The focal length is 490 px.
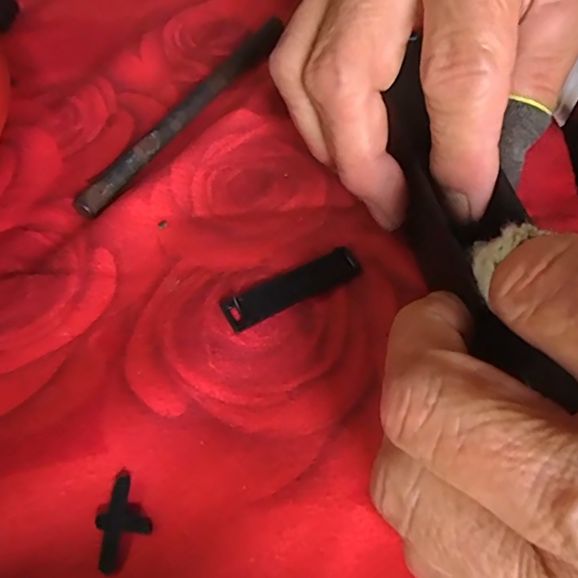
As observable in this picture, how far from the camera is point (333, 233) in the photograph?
16.8cm

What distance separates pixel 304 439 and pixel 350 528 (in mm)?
24

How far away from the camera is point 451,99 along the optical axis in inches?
5.05

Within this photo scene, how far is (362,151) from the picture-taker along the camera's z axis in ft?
0.47

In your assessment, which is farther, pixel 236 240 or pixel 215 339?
pixel 236 240

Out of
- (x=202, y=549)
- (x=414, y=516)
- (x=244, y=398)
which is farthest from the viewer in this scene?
(x=244, y=398)

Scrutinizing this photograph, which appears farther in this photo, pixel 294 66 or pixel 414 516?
pixel 294 66

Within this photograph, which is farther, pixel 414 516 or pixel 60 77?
pixel 60 77

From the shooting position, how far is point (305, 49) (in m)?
0.14

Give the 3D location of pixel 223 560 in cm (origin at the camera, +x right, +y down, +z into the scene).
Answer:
(-1.5, 6.4, 11.6)

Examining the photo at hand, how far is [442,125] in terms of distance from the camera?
5.27 inches

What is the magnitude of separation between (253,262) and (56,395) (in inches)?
2.80

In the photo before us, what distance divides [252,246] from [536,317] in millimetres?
99

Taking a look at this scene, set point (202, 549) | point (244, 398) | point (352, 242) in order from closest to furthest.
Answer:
point (202, 549), point (244, 398), point (352, 242)

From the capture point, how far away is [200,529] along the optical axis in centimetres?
12.1

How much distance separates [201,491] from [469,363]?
0.251ft

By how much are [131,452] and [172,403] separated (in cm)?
1.6

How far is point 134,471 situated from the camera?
0.13m

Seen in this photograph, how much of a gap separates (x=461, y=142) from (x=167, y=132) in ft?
0.40

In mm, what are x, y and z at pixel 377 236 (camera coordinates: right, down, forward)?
(30, -18, 166)

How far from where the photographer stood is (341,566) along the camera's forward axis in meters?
0.11

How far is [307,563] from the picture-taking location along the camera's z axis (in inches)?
4.52

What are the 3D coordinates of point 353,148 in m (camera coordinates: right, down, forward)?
(0.019, -0.041, 0.142)
